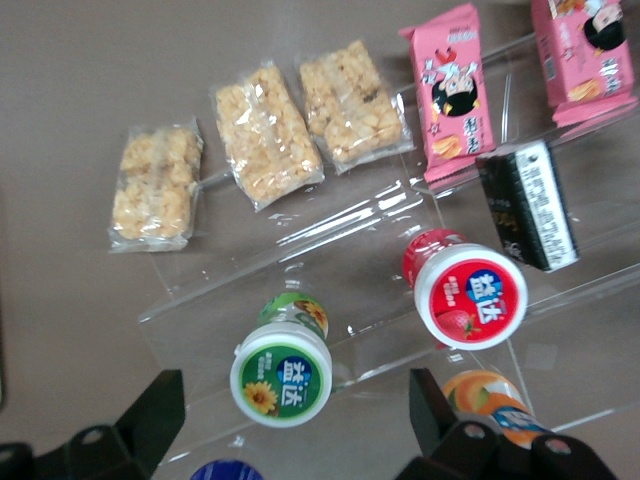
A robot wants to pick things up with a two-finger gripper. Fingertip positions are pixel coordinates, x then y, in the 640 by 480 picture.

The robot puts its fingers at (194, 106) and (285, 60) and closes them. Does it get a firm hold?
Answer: No

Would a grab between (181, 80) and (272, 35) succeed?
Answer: No

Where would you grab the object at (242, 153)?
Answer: [[219, 160], [311, 114]]

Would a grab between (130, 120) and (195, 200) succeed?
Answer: No

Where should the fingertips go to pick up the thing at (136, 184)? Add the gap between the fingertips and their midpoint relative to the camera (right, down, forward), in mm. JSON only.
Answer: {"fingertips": [[113, 195], [213, 207]], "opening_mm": 89, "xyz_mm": [-141, -34, 336]}

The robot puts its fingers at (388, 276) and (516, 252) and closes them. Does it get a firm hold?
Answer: Yes

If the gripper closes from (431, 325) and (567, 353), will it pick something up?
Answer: No

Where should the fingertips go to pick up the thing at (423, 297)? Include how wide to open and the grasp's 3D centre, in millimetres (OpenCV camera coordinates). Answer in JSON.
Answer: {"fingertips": [[412, 335], [499, 234]], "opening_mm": 77, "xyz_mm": [76, 27, 224]}

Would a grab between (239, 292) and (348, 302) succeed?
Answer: No

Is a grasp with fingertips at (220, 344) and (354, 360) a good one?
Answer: Yes

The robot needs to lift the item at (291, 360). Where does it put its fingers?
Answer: [[224, 341], [347, 373]]

